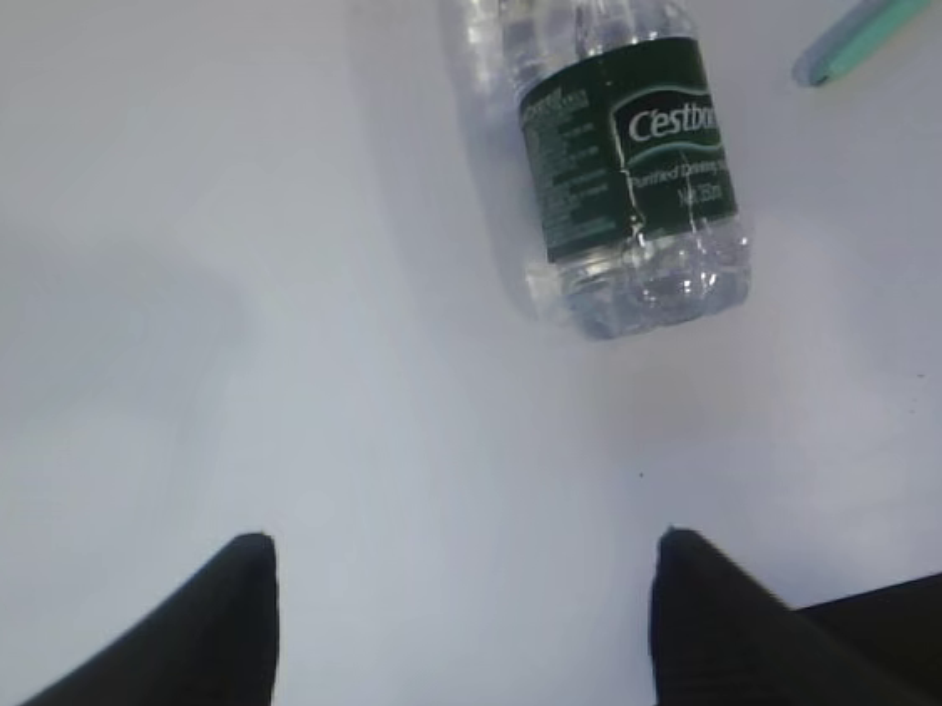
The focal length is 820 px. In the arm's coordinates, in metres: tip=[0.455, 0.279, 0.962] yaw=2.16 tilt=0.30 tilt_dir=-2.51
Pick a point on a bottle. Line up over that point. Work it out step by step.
Bottle: pixel (646, 243)
Spot straight below the gripper: (464, 426)
Gap right in the image ≈ 0.053 m
Gap up in the image ≈ 0.062 m
Image right, in the arm's axes = (cos(yaw), sin(yaw)) = (cos(2.16), sin(2.16)) = (-0.556, 0.831)
Image up, in the arm's axes = (-sin(yaw), cos(yaw)) = (-0.831, -0.556)
Move = gap right · image right + gap up · image up = 0.053 · (-0.556, 0.831) + 0.062 · (-0.831, -0.556) = (-0.081, 0.010) m
Goal = tip + move = (0.455, 0.279) + (-0.081, 0.010) = (0.374, 0.289) m
Length of the move = √((-0.081)² + 0.010²) = 0.082 m
Lined up before the move (within 0.02 m)? 0.082 ≥ 0.02, so no
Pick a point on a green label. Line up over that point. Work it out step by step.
Green label: pixel (624, 143)
Spot straight below the gripper: (464, 426)
Gap right in the image ≈ 0.046 m
Gap up in the image ≈ 0.091 m
Image right, in the arm's axes = (cos(yaw), sin(yaw)) = (cos(2.16), sin(2.16)) = (-0.556, 0.831)
Image up, in the arm's axes = (-sin(yaw), cos(yaw)) = (-0.831, -0.556)
Move = gap right · image right + gap up · image up = 0.046 · (-0.556, 0.831) + 0.091 · (-0.831, -0.556) = (-0.101, -0.012) m
Goal = tip + move = (0.455, 0.279) + (-0.101, -0.012) = (0.354, 0.267) m
Length of the move = √((-0.101)² + (-0.012)²) = 0.102 m
Lined up before the move (within 0.02 m)? 0.102 ≥ 0.02, so no
